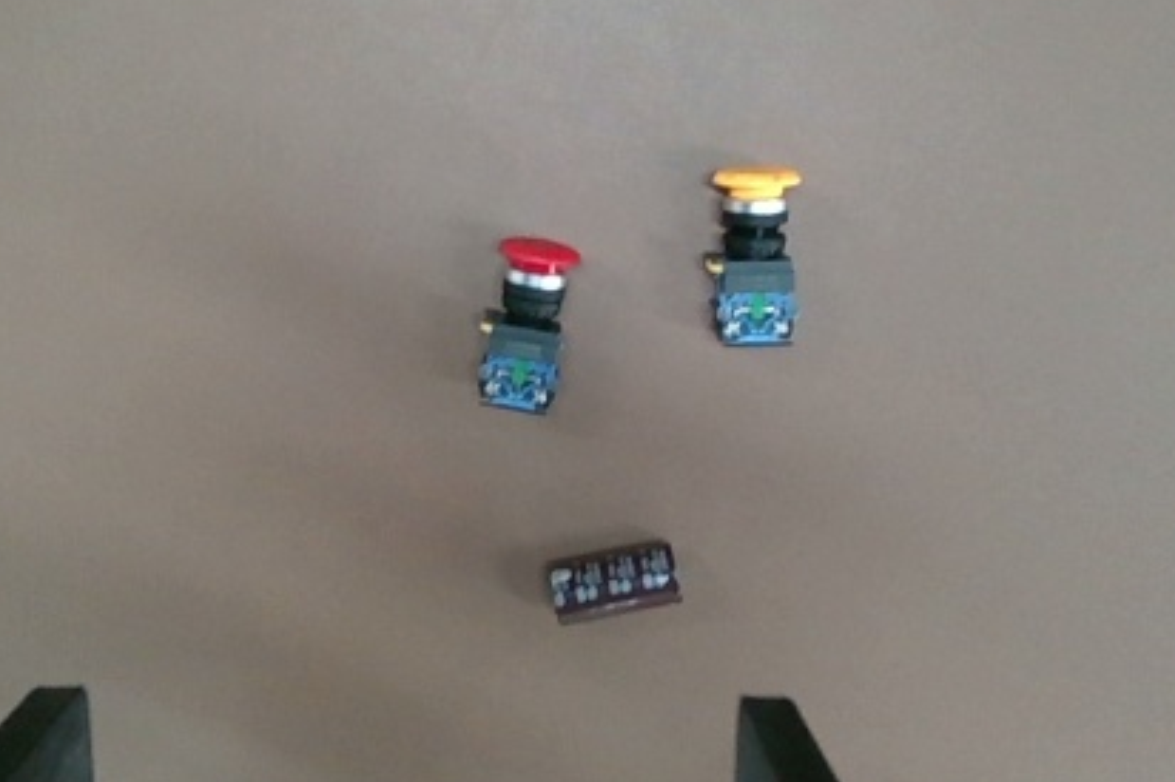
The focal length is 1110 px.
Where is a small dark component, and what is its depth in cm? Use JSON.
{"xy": [610, 584], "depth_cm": 53.3}
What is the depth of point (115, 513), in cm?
56.4
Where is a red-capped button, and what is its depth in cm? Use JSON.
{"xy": [527, 331], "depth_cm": 50.8}
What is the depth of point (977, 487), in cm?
53.9
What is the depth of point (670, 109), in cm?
51.6
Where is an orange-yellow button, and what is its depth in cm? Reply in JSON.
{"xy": [752, 265], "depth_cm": 49.8}
